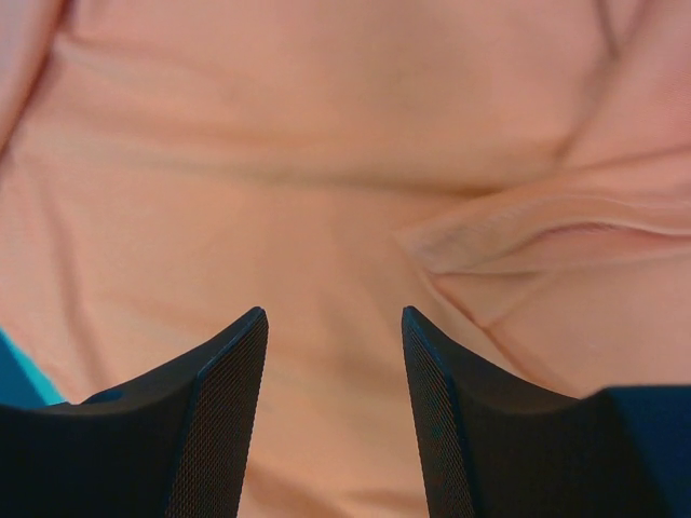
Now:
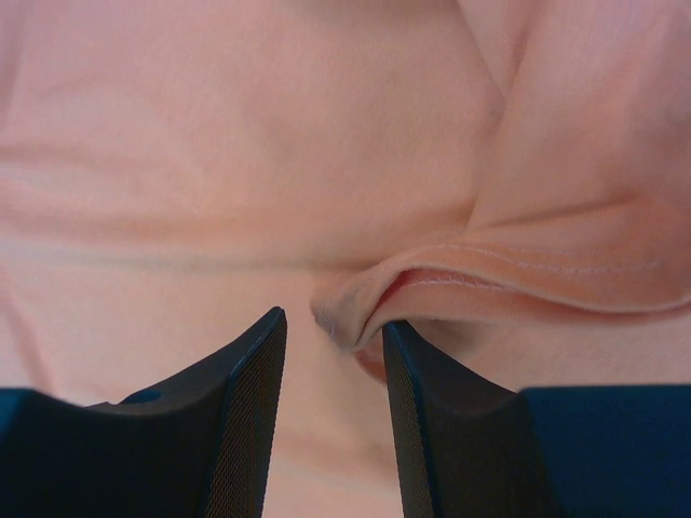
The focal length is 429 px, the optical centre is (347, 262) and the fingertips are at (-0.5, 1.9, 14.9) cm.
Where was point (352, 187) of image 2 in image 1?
[455, 113]
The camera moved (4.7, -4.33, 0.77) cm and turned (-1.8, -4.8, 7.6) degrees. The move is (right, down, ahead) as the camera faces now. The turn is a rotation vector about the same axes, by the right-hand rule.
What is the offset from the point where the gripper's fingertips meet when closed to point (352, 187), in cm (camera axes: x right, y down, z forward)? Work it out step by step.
In image 1: (455, 113)
Lens distortion: small
Corrected for the turn = (455, 113) rotated by (1.8, 4.8, -7.6) degrees = (473, 78)
Shift in x = 473 - 352 = 121 px
Pixels from centre = 473 - 347 = 126 px
Depth = (focal length × move right - pixels from centre × move ahead) / shift = (429 × 4.7 - 126 × 0.77) / 121 = (2016.3 - 97.02) / 121 = 1919.28 / 121 = 15.9 cm
Right of the camera = (x - centre x) × depth / focal length = (352 - 347) × 15.9 / 429 = 0.2 cm
Down from the camera = (y - centre y) × depth / focal length = (187 - 262) × 15.9 / 429 = -2.8 cm
From the fingertips = (right, down, depth) - fingertips = (0.2, -2.8, 15.9) - (-0.5, 1.9, 14.9) = (0.7, -4.7, 1.0) cm
If I closed now, would that point be between the fingertips? no
